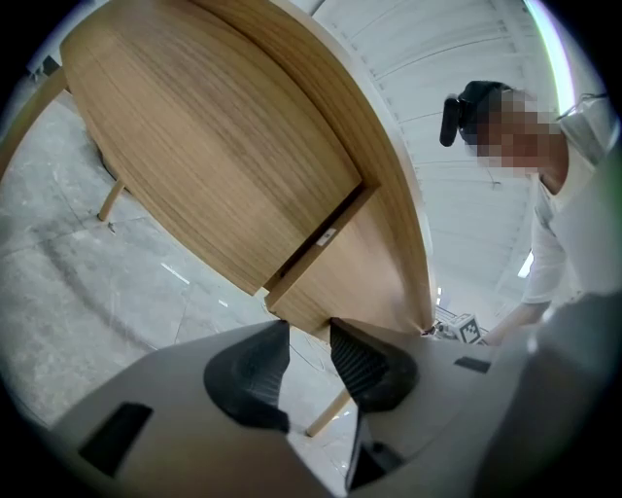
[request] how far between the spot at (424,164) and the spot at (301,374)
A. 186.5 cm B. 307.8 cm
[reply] B
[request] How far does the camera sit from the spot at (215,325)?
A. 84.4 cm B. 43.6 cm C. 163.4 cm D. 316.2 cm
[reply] B
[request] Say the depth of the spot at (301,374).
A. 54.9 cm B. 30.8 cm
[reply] A
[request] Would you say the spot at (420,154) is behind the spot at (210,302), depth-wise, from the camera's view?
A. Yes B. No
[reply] A
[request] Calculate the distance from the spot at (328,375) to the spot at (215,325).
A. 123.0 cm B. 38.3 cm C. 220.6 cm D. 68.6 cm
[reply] D
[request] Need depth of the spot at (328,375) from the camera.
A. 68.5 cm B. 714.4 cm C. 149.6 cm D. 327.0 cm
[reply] A
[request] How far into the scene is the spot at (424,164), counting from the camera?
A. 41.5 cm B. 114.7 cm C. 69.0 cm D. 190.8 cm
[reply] D
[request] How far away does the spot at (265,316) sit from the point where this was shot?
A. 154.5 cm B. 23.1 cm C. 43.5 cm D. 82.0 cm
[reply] D
